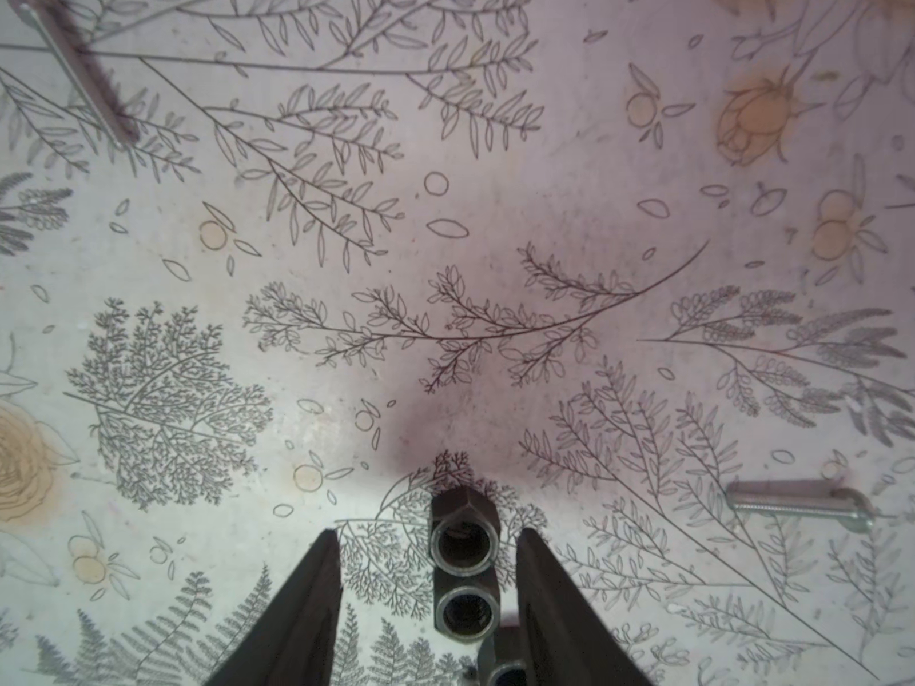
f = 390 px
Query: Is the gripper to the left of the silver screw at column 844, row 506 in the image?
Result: yep
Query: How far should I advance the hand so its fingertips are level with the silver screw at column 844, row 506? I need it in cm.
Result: 2.1cm
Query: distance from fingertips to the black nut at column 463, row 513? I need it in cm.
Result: 1.9cm
